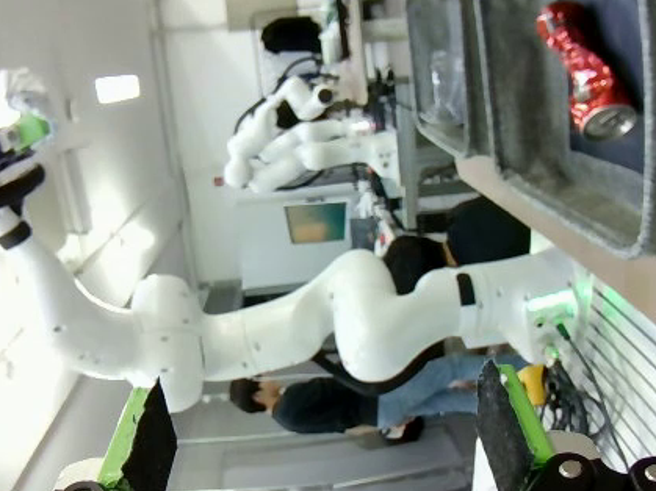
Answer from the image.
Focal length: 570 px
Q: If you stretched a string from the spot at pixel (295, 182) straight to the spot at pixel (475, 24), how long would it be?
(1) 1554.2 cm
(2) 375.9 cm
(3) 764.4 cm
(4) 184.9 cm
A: 4
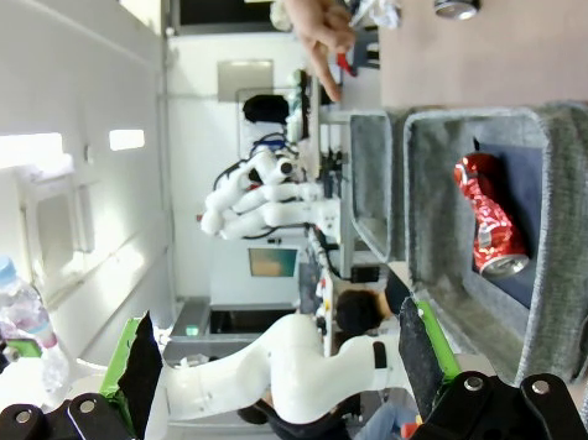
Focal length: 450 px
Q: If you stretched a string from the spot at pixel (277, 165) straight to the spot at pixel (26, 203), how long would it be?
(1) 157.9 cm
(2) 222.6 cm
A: 1
